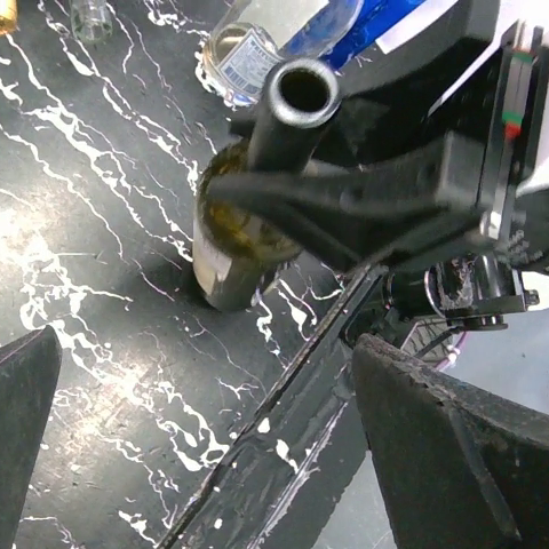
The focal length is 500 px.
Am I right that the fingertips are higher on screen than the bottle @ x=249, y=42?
No.

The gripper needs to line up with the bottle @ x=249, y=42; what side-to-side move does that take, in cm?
Looks like 3.7 centimeters right.

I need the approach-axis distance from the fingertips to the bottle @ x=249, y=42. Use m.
Estimated 0.352 meters.

